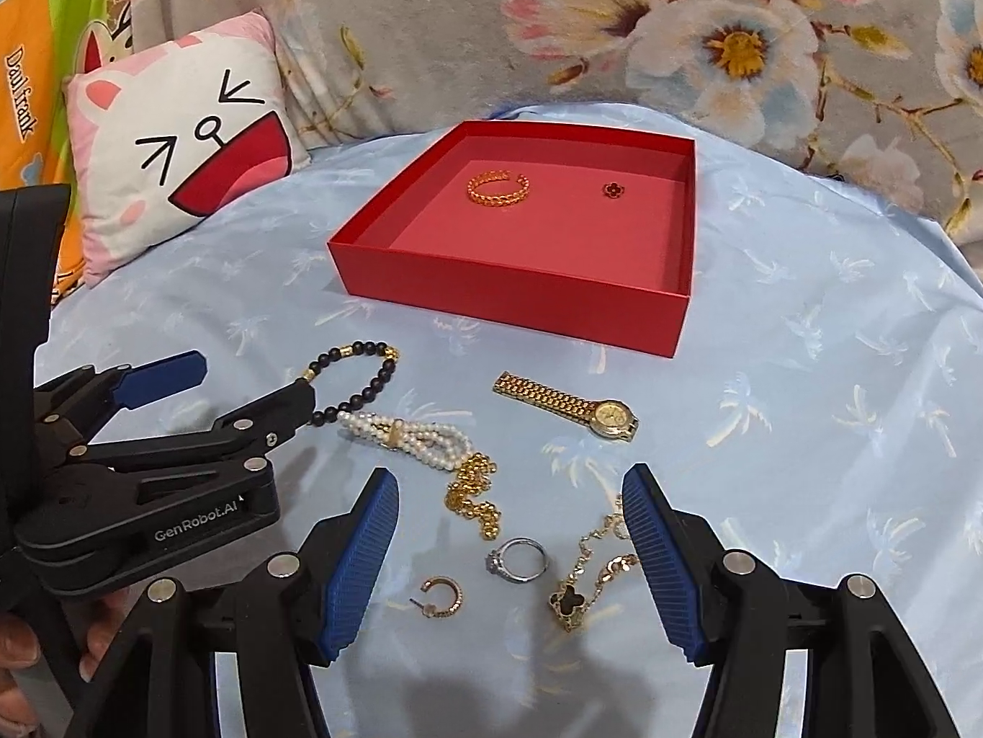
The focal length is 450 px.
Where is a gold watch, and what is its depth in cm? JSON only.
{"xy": [610, 419], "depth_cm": 22.0}
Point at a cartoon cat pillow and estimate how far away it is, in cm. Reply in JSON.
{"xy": [182, 126], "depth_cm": 39.5}
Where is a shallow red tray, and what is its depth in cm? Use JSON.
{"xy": [570, 259], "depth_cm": 32.7}
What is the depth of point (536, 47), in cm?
41.6
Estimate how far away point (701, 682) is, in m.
0.13
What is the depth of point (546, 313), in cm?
26.5
